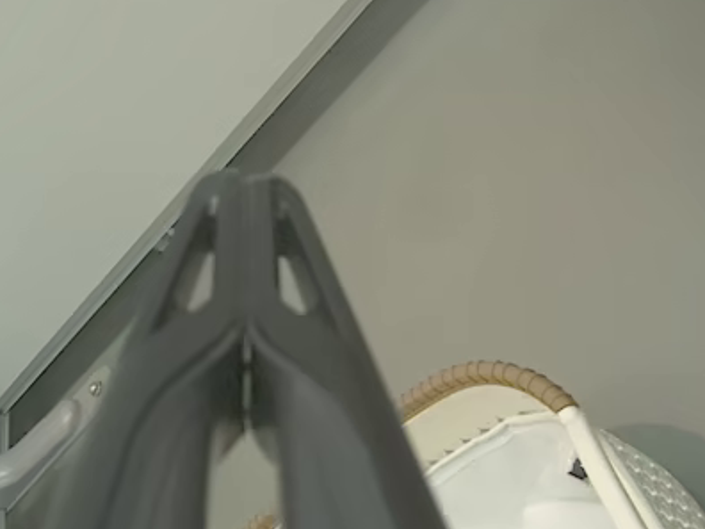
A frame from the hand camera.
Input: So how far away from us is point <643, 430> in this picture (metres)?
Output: 0.551 metres or so.
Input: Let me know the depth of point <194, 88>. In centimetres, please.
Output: Maybe 77.4 centimetres.
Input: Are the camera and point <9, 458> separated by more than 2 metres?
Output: no
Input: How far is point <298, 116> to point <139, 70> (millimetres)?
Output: Around 204 millimetres, point to point.
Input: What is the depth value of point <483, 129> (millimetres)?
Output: Looks like 708 millimetres.
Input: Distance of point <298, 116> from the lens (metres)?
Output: It's roughly 0.897 metres from the lens.
